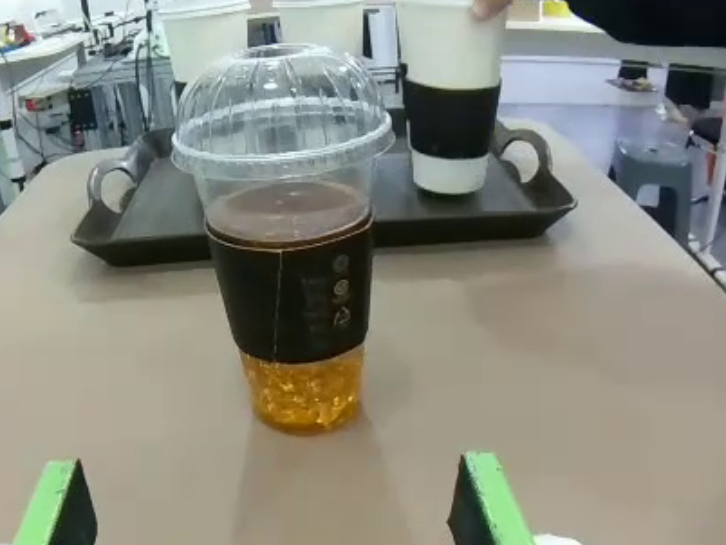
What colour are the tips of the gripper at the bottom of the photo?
Bright green and black
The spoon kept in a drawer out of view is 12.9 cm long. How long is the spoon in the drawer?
The spoon in the drawer is 12.9 cm long.
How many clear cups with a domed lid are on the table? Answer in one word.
One
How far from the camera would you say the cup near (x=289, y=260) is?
25.5 centimetres.
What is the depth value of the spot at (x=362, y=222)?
26.8 centimetres.
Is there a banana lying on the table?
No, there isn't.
